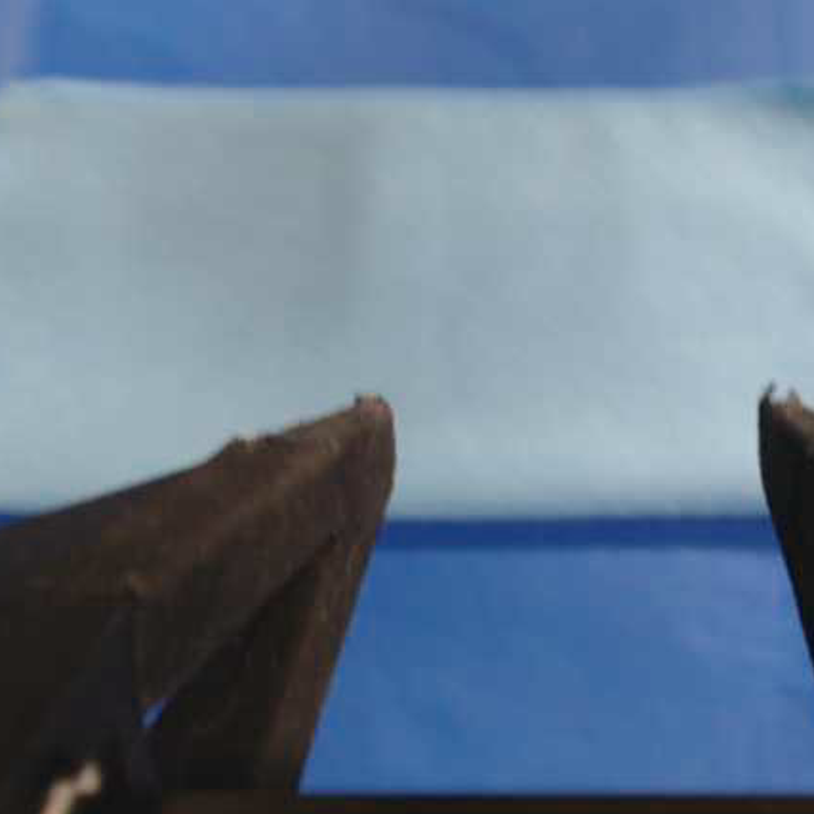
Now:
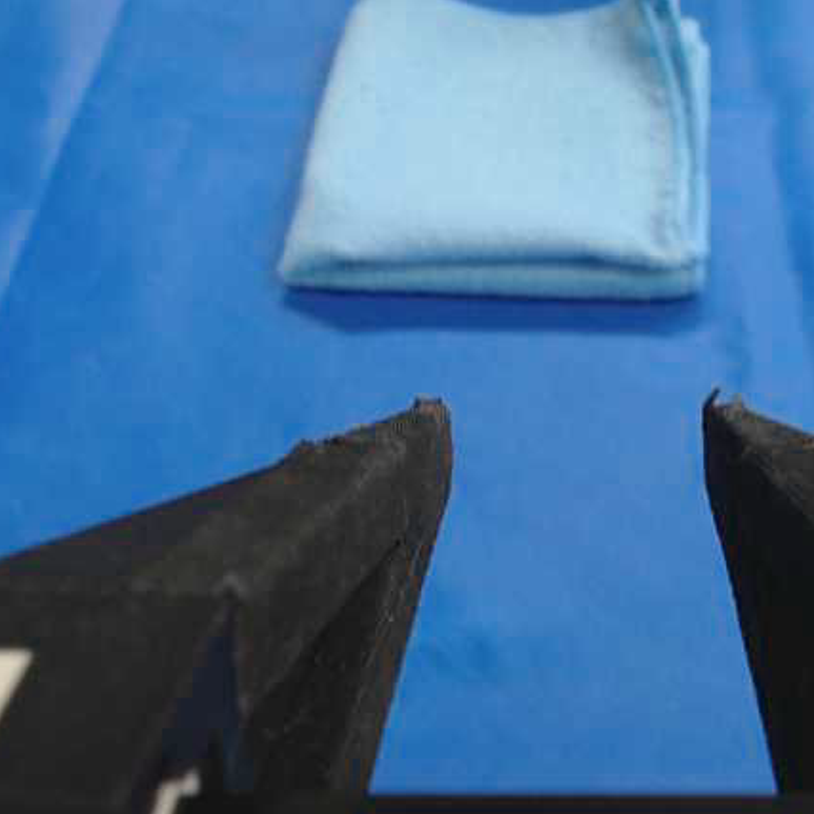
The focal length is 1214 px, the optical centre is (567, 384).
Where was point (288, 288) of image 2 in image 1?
hidden
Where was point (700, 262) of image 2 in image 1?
hidden
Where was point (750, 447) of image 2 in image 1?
on the gripper
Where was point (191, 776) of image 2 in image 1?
on the gripper
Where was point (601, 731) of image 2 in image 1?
out of view
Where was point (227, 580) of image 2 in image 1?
on the gripper
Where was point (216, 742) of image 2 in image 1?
on the gripper
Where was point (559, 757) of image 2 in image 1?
out of view
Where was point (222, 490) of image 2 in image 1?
on the gripper
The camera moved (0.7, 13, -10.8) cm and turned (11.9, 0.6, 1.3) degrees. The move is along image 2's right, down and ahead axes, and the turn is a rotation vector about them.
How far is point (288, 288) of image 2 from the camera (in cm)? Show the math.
Same point in image 1: hidden, so can't triangulate
Depth ≈ 42.0 cm
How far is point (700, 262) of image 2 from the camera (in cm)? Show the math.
Same point in image 1: hidden, so can't triangulate
Depth ≈ 40.8 cm
